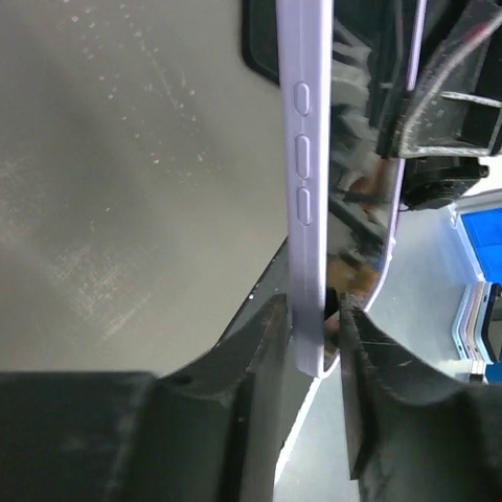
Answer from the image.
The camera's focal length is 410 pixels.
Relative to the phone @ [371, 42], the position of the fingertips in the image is lower.
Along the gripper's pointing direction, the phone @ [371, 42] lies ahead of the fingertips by 5.9 cm.
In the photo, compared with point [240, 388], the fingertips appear higher.
